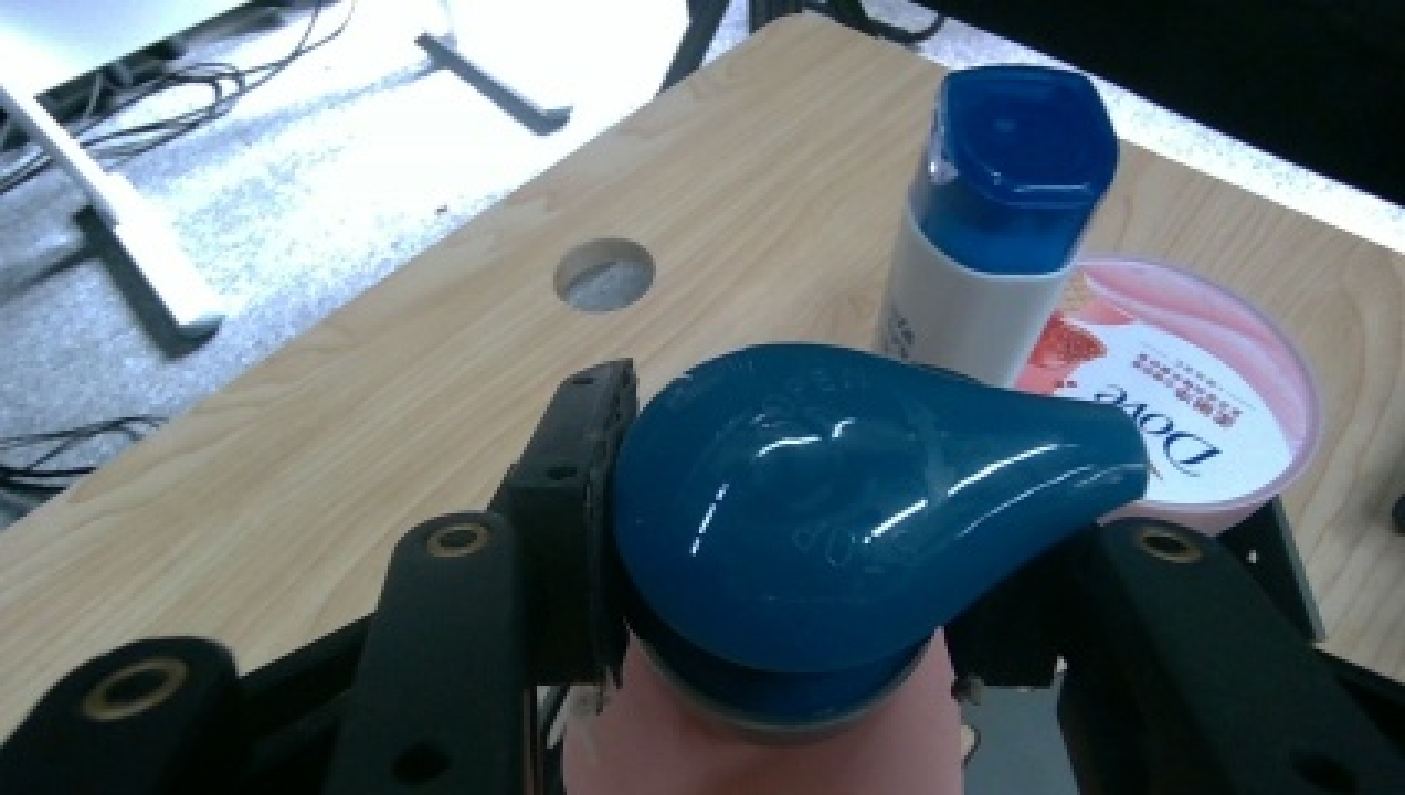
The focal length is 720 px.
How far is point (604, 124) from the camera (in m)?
1.391
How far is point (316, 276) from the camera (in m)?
1.217
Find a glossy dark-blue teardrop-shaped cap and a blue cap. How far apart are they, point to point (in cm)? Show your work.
Glossy dark-blue teardrop-shaped cap: at (846, 485), depth ≈ 7.4 cm
Blue cap: at (1012, 183), depth ≈ 12.8 cm
Offset in the image plane ≈ 6.2 cm
Depth offset = 12.8 − 7.4 = 5.4 cm
Straight-line distance = √(offset in the image plane² + depth offset²) = √(6.2² + 5.4²) = 8.2 cm
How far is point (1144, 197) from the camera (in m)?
0.358
